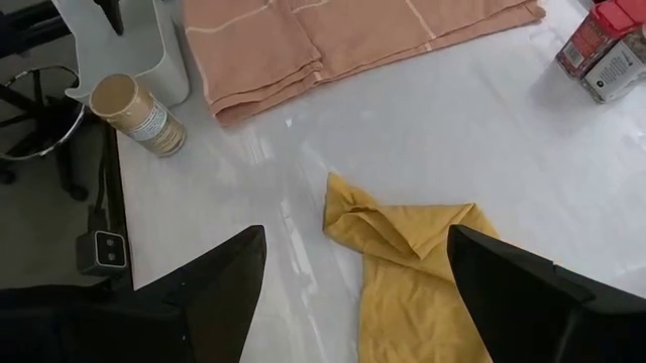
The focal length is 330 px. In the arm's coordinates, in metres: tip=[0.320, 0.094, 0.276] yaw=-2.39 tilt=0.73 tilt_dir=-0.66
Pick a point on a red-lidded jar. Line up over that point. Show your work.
Red-lidded jar: pixel (616, 18)
Spot straight below the gripper: (374, 287)
Offset right in the picture ≈ 0.281 m
Offset up in the picture ≈ 0.280 m
Picture right, in the arm's axes = (cos(yaw), sin(yaw)) = (cos(-2.39), sin(-2.39)) = (-0.731, -0.683)
Picture up, in the arm's axes = (-sin(yaw), cos(yaw)) = (0.683, -0.731)
Move = offset right × picture right + offset up × picture up = 0.281 × (-0.731, -0.683) + 0.280 × (0.683, -0.731) = (-0.014, -0.397) m
Goal = tip + move = (0.320, 0.094) + (-0.014, -0.397) = (0.306, -0.303) m
Length of the move = √((-0.014)² + (-0.397)²) = 0.397 m
Lined up to begin with (within 0.02 m)? 0.397 ≥ 0.02, so no
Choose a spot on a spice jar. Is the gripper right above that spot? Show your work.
Spice jar: pixel (124, 104)
Spot straight below the gripper: (374, 287)
Offset right in the picture ≈ -0.263 m
Offset up in the picture ≈ 0.187 m
Picture right, in the arm's axes = (cos(yaw), sin(yaw)) = (cos(-2.39), sin(-2.39)) = (-0.731, -0.683)
Picture up, in the arm's axes = (-sin(yaw), cos(yaw)) = (0.683, -0.731)
Move = offset right × picture right + offset up × picture up = -0.263 × (-0.731, -0.683) + 0.187 × (0.683, -0.731) = (0.320, 0.043) m
Goal = tip + move = (0.320, 0.094) + (0.320, 0.043) = (0.640, 0.137) m
Length of the move = √(0.320² + 0.043²) = 0.323 m
Lined up (within 0.02 m)? 0.323 ≥ 0.02, so no
